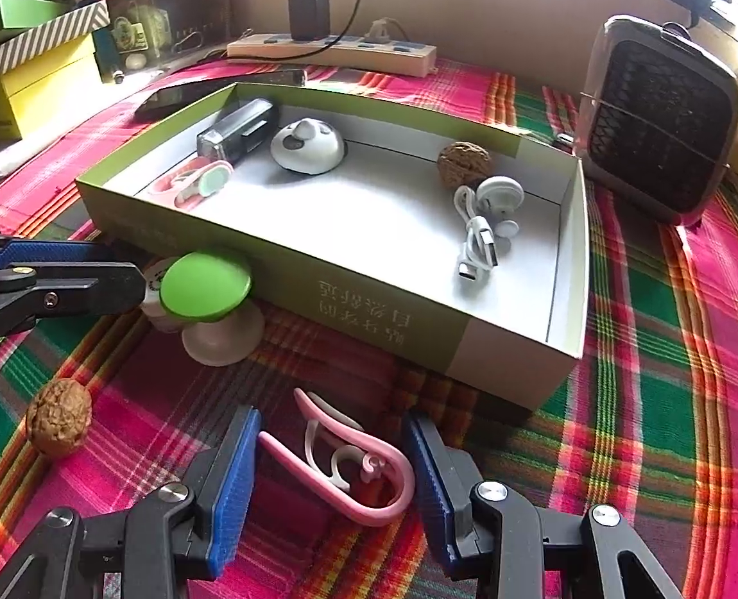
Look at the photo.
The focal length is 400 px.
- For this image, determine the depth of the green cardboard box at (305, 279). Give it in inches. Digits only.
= 5.2
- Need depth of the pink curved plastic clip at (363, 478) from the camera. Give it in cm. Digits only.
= 11.3
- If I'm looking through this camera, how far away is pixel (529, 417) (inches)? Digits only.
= 5.1
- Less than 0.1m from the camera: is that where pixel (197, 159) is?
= no
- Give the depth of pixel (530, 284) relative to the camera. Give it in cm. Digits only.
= 17.1
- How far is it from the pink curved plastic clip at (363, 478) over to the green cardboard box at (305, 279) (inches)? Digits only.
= 2.7
